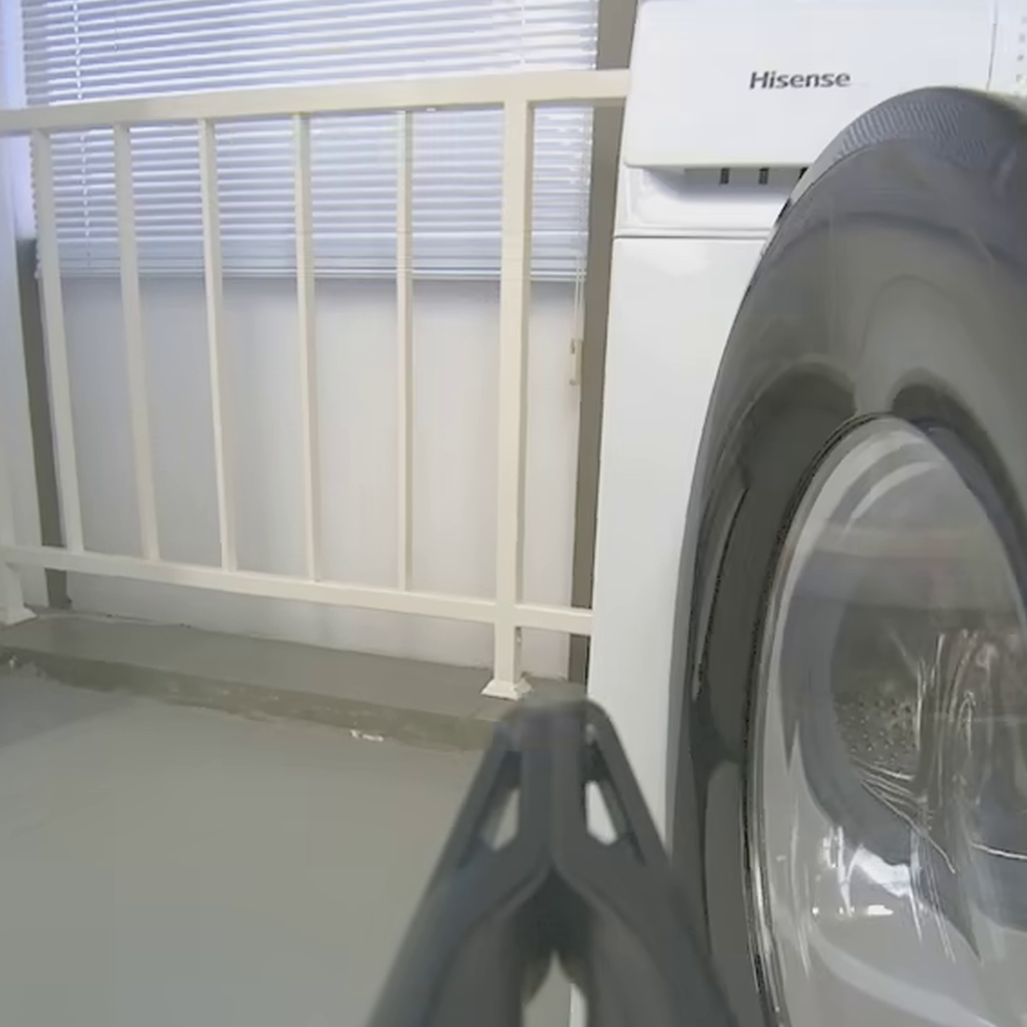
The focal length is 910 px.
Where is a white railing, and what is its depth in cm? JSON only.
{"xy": [511, 93], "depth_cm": 119.1}
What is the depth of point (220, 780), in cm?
131.0
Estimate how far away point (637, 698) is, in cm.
56.6
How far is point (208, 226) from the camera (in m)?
1.406
